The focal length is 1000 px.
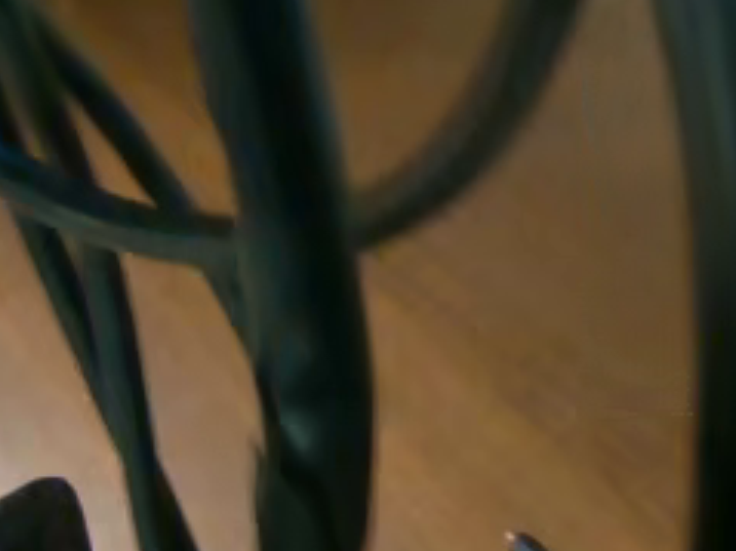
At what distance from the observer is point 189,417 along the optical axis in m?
0.574

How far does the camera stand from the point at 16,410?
2.002ft

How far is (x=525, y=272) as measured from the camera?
57.6cm

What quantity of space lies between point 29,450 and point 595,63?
1.385 ft

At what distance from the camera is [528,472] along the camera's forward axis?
1.624ft

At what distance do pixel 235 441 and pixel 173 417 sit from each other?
0.042 metres

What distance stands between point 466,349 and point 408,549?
0.114 metres

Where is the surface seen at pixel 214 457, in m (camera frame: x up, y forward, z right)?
(-0.093, 0.554, -0.076)

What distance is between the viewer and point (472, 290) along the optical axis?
22.70 inches

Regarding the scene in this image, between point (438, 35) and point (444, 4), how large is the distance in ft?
0.123

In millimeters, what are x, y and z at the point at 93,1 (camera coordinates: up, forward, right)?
(233, 887, -226)

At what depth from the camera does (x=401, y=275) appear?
600 mm

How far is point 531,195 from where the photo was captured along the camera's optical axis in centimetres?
61.4

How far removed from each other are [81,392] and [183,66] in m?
0.292

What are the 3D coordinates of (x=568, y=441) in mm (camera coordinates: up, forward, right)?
(-83, 498, 101)

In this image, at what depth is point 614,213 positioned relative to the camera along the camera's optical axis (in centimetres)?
58.6

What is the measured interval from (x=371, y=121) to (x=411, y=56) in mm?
72

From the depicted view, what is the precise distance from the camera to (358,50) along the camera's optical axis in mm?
755
